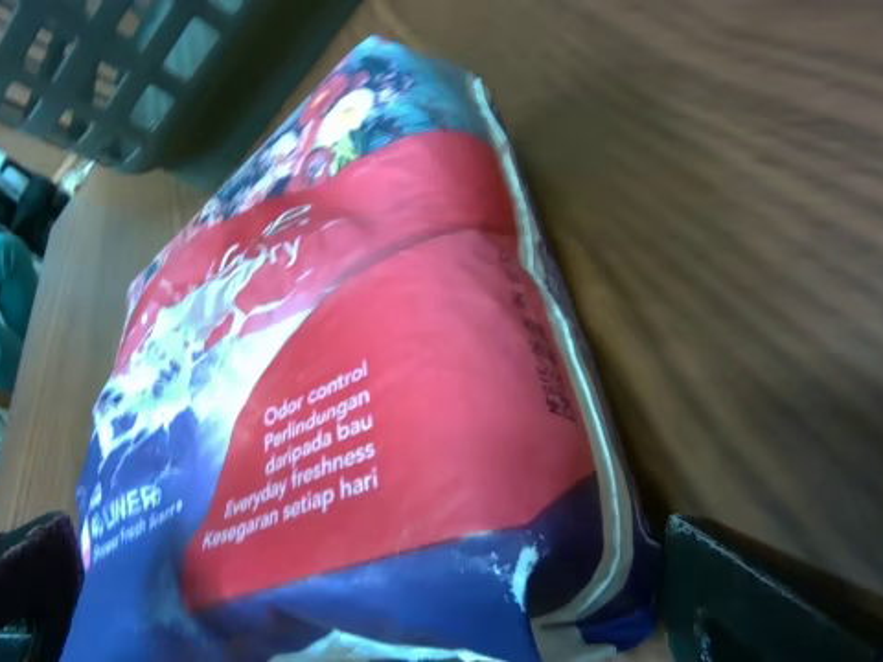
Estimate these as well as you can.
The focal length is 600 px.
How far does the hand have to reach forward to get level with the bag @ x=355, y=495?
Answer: 5 mm.
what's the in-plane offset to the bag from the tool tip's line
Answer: Left: 1 mm, then up: 6 mm.
